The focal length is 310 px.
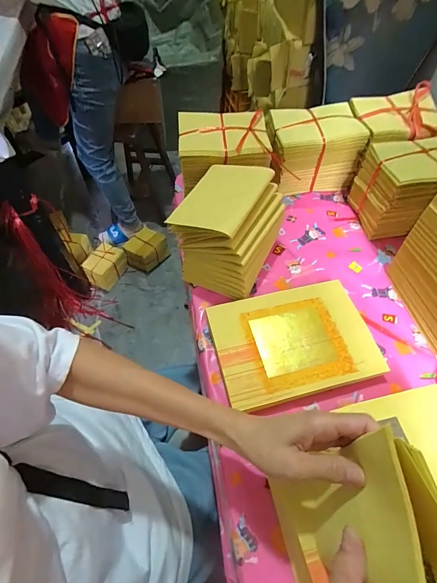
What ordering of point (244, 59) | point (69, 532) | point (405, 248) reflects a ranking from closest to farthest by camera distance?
1. point (69, 532)
2. point (405, 248)
3. point (244, 59)

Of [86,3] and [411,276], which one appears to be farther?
[86,3]

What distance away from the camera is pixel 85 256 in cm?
142.8

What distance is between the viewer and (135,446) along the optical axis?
53.0 centimetres

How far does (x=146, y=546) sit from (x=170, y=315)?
39.30 inches

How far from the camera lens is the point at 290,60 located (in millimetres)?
1118

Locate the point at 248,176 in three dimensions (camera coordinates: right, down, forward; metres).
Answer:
(0.049, -0.189, 0.508)

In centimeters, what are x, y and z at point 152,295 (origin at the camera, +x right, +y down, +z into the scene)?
(-30.2, 1.6, 141.3)

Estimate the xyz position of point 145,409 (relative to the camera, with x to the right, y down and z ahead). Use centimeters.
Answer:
(-7.5, 12.3, 32.1)

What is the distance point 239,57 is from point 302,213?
44.95 inches

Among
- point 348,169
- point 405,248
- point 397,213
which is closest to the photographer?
point 405,248

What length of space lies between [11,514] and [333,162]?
2.209 ft

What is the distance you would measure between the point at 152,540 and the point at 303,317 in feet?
1.27

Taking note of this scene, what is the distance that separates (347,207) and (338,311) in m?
0.27

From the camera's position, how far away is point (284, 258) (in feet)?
1.85

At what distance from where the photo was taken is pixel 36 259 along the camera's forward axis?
112.8 cm

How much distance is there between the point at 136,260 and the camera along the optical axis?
1.44 meters

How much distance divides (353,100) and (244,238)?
389 millimetres

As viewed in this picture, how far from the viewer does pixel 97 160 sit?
4.231 feet

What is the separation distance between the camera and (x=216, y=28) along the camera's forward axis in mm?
1502

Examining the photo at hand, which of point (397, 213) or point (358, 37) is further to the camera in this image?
point (358, 37)

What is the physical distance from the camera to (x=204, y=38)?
1.39 metres

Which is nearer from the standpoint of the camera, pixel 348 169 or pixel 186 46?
pixel 348 169
